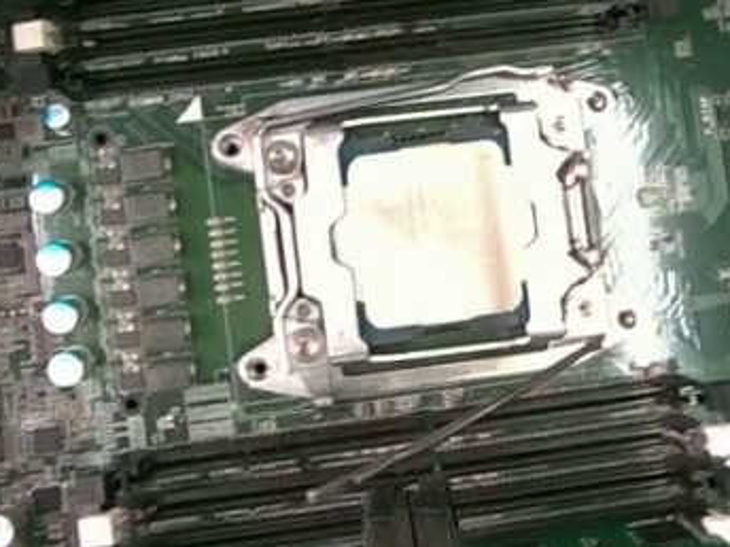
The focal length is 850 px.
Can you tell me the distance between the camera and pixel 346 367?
0.692 feet

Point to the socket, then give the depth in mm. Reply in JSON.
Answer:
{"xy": [281, 242], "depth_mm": 208}

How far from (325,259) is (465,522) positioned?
73 millimetres

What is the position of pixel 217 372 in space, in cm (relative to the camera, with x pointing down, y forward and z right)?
(2.4, 21.1, -3.6)

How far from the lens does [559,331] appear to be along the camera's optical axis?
21.1 centimetres

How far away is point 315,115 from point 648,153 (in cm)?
8.6

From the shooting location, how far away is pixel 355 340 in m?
0.207

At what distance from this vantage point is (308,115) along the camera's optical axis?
8.11 inches

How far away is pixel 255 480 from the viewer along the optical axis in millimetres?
211

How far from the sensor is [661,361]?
218mm

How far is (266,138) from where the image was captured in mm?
207

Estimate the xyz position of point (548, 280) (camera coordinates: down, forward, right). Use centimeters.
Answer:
(0.2, 20.9, 4.5)

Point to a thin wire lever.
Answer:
(487,410)

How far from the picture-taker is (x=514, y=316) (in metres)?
0.211

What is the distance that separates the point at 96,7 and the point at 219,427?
0.108m

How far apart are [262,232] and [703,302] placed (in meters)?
0.114

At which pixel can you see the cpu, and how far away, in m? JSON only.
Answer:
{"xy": [423, 234], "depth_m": 0.205}
